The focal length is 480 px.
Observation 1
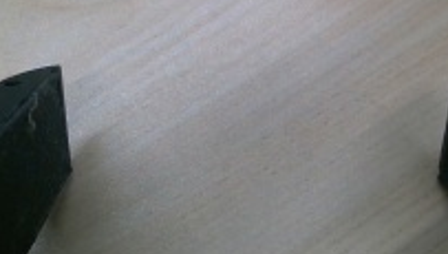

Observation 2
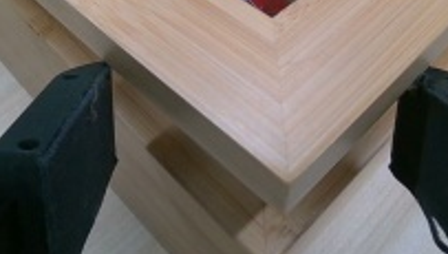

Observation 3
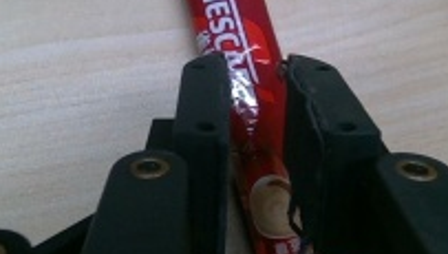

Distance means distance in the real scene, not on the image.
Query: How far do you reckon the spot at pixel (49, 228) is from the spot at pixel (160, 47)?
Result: About 5 cm.
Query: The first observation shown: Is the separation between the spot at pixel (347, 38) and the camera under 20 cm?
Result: Yes
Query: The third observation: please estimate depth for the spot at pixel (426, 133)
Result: Somewhere near 13 cm.
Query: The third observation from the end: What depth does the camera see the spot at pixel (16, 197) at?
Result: It's 7 cm away.
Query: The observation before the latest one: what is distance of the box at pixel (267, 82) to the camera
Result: I'd say 8 cm.
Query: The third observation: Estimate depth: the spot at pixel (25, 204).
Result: 11 cm from the camera.
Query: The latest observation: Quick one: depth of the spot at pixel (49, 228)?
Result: 11 cm, roughly.
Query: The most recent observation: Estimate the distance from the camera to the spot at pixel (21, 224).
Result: Approximately 11 cm.
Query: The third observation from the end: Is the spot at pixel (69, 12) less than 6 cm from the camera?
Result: No
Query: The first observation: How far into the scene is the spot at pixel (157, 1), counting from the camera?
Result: Approximately 12 cm.
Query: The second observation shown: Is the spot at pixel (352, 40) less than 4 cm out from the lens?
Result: No
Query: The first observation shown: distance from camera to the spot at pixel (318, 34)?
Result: Roughly 12 cm from the viewpoint.
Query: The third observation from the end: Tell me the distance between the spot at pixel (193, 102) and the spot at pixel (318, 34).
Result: About 4 cm.
